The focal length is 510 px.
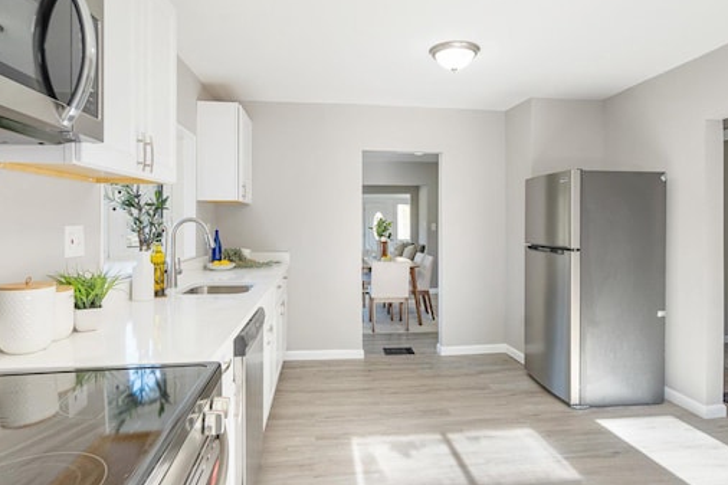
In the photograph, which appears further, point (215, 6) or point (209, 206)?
point (209, 206)

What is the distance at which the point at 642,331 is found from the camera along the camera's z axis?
3.46 m

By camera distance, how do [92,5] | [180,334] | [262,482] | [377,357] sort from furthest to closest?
[377,357] > [262,482] > [180,334] > [92,5]

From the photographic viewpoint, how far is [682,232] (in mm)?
3442

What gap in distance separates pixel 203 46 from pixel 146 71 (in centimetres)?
160

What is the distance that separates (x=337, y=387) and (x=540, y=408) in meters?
1.50

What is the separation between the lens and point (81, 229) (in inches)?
80.4

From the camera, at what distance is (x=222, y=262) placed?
12.9ft

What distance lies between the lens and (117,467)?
2.54 ft

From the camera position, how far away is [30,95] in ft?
3.56

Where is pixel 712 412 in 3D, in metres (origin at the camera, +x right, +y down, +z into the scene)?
(2.28, 1.11, 3.18)

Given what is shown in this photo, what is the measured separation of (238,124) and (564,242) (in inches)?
103

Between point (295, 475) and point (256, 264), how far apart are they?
1917mm

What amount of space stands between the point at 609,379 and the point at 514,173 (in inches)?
81.5

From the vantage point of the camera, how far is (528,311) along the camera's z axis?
4.08 m

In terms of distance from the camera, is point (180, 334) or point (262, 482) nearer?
point (180, 334)

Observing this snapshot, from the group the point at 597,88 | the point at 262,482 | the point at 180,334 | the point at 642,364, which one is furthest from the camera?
the point at 597,88

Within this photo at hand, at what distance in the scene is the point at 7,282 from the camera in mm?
1578

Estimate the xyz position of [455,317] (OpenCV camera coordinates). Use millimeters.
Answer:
(888, 727, 4880)

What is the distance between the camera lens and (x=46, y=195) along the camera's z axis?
1.80 m

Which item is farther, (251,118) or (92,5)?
(251,118)

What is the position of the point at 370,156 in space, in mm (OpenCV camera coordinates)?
(116, -1386, 8336)

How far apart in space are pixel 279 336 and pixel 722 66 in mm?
3382
